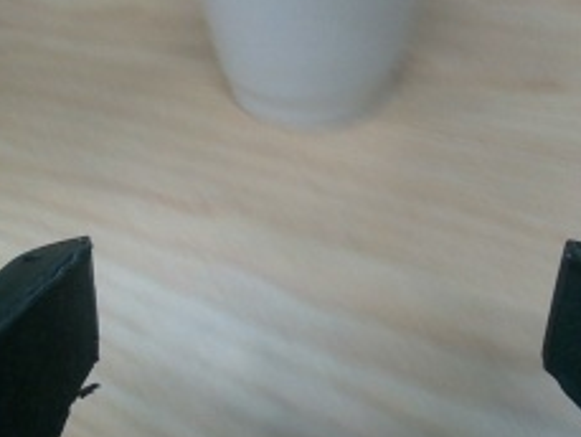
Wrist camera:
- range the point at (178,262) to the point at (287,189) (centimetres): 4
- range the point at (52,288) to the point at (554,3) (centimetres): 23
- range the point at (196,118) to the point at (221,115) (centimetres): 1
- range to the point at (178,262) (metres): 0.15
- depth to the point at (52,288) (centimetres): 8
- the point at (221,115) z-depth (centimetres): 20
